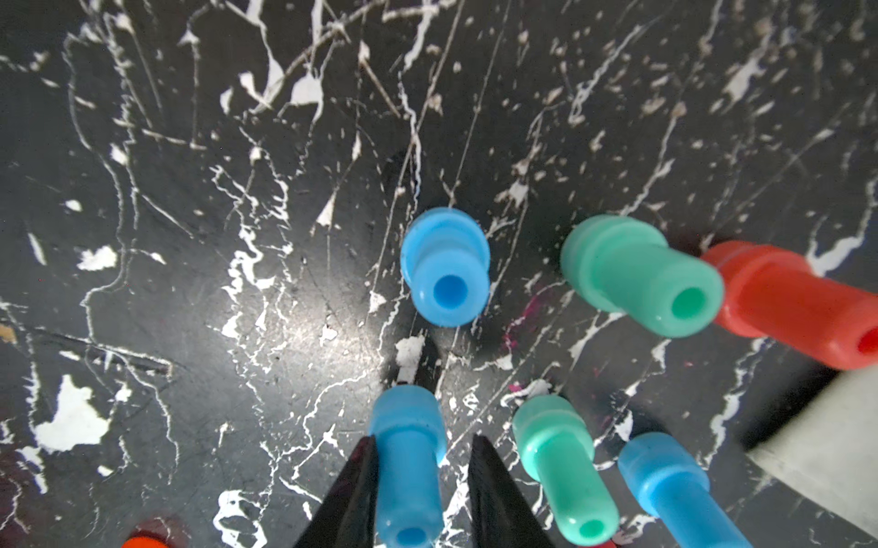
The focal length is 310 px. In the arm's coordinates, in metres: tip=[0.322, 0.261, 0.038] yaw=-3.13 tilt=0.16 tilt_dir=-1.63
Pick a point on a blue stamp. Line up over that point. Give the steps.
Blue stamp: at (409, 456)
Spot straight below the gripper: (428, 452)
Gap right in the image ≈ -0.006 m
Gap up in the image ≈ 0.005 m
Image right, in the arm's axes = (cos(yaw), sin(yaw)) = (cos(-3.13), sin(-3.13)) = (-1.000, -0.012)
Image up, in the arm's axes = (-sin(yaw), cos(yaw)) = (0.012, -1.000)
Move = gap right × image right + gap up × image up = -0.006 × (-1.000, -0.012) + 0.005 × (0.012, -1.000) = (0.006, -0.005) m
New position = tip + move = (0.322, 0.261) + (0.006, -0.005) = (0.328, 0.256) m
Length of the move = √(0.006² + (-0.005)²) = 0.008 m
Lined up before the move (within 0.02 m)? 0.008 < 0.02, so yes
